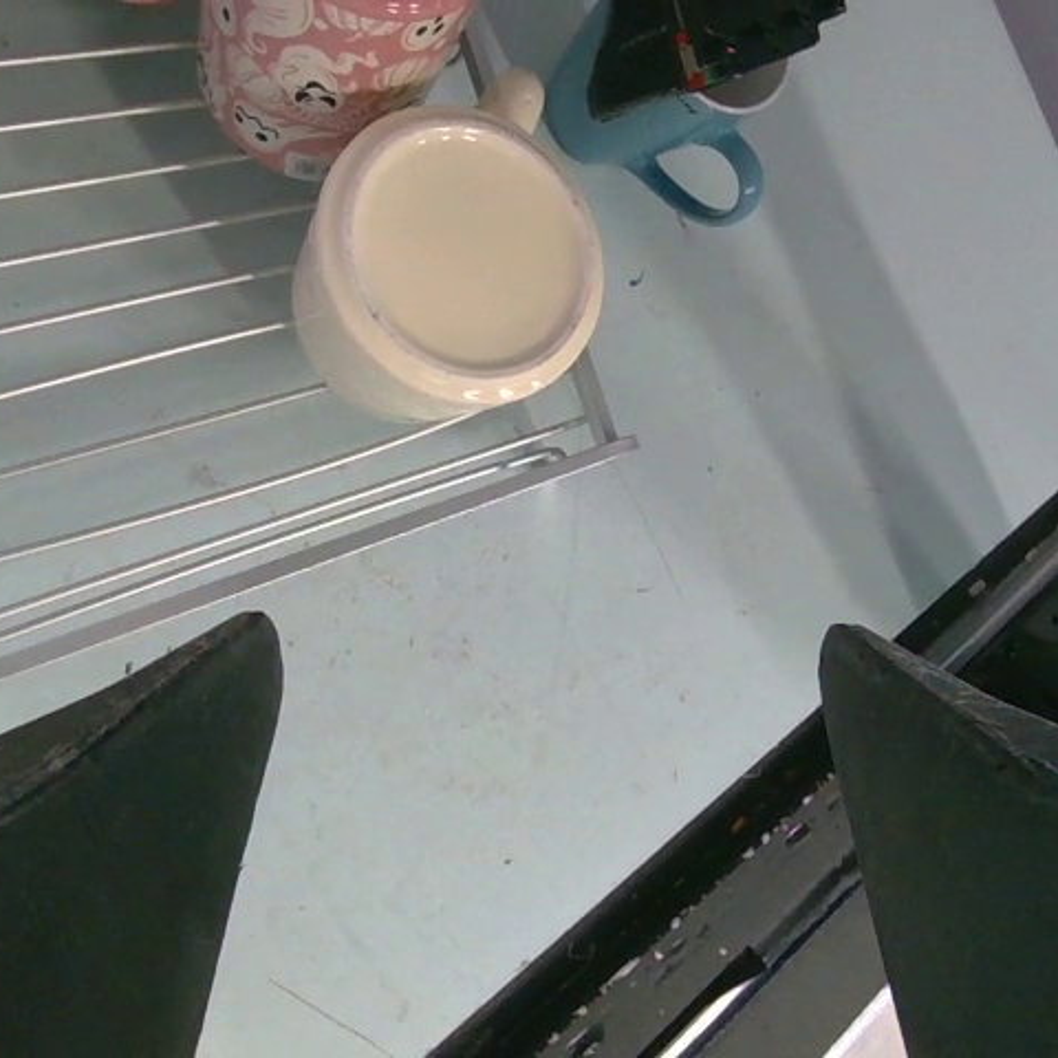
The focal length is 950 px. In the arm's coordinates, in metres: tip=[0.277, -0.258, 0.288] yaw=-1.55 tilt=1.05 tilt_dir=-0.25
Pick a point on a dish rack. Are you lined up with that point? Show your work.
Dish rack: at (14, 446)
Where the gripper would land if lowered straight down: (269, 639)
Error right in the picture ≈ -0.099 m
Error up in the picture ≈ 0.075 m
Picture right, in the arm's axes = (cos(yaw), sin(yaw)) = (cos(-1.55), sin(-1.55)) = (0.021, -1.000)
Picture up, in the arm's axes = (-sin(yaw), cos(yaw)) = (1.000, 0.021)
Move = error right × picture right + error up × picture up = -0.099 × (0.021, -1.000) + 0.075 × (1.000, 0.021) = (0.073, 0.101) m
Goal = tip + move = (0.277, -0.258) + (0.073, 0.101) = (0.350, -0.157) m
Length of the move = √(0.073² + 0.101²) = 0.125 m
Lined up (within 0.02 m)? 0.125 ≥ 0.02, so no
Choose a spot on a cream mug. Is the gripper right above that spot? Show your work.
Cream mug: at (448, 265)
Where the gripper would land if lowered straight down: (269, 639)
Error right in the picture ≈ 0.035 m
Error up in the picture ≈ 0.123 m
Picture right, in the arm's axes = (cos(yaw), sin(yaw)) = (cos(-1.55), sin(-1.55)) = (0.021, -1.000)
Picture up, in the arm's axes = (-sin(yaw), cos(yaw)) = (1.000, 0.021)
Move = error right × picture right + error up × picture up = 0.035 × (0.021, -1.000) + 0.123 × (1.000, 0.021) = (0.124, -0.032) m
Goal = tip + move = (0.277, -0.258) + (0.124, -0.032) = (0.401, -0.290) m
Length of the move = √(0.124² + (-0.032)²) = 0.128 m
Lined up (within 0.02 m)? 0.128 ≥ 0.02, so no
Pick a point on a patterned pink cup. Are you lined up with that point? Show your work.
Patterned pink cup: at (311, 65)
Where the gripper would land if lowered straight down: (269, 639)
Error right in the picture ≈ -0.011 m (as if seen from straight overhead; perspective puts the point's pixel right of the landing spot)
Error up in the picture ≈ 0.185 m
Picture right, in the arm's axes = (cos(yaw), sin(yaw)) = (cos(-1.55), sin(-1.55)) = (0.021, -1.000)
Picture up, in the arm's axes = (-sin(yaw), cos(yaw)) = (1.000, 0.021)
Move = error right × picture right + error up × picture up = -0.011 × (0.021, -1.000) + 0.185 × (1.000, 0.021) = (0.185, 0.015) m
Goal = tip + move = (0.277, -0.258) + (0.185, 0.015) = (0.462, -0.243) m
Length of the move = √(0.185² + 0.015²) = 0.186 m
Lined up (within 0.02 m)? 0.186 ≥ 0.02, so no
